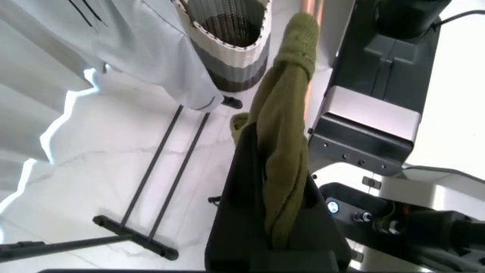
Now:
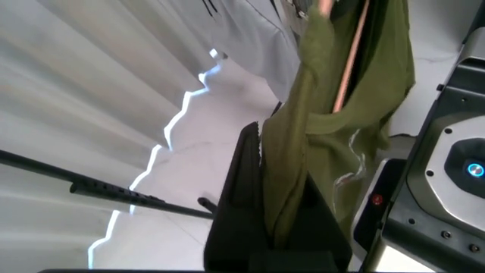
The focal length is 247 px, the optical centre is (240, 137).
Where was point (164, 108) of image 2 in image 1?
[38, 114]
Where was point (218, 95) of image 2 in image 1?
[111, 95]
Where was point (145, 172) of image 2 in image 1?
[15, 193]
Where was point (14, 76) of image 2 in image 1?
out of view
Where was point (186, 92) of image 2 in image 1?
[69, 93]
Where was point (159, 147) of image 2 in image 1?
[34, 161]
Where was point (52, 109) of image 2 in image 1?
out of view
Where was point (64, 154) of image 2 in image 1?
out of view
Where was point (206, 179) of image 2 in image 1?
[102, 193]
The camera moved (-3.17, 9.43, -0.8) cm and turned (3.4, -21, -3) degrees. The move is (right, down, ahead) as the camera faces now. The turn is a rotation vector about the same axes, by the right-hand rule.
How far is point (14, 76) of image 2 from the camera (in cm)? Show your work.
Same point in image 1: out of view, so can't triangulate
Depth ≈ 84.3 cm
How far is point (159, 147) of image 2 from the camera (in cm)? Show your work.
Same point in image 1: (34, 161)
Lens distortion: small
Without the rotation = (34, 161) rotated by (-3.4, 21, 3) degrees = (154, 163)
Shift in y = 163 − 147 = 16 px
Pixels from centre = 163 − 137 = 26 px
Depth = (focal length × move down − pixels from centre × move ahead) / shift = (247 × 9.43 − 26 × (-0.8)) / 16 = (2329.21 − (-20.8)) / 16 = 2350.01 / 16 = 146.9 cm
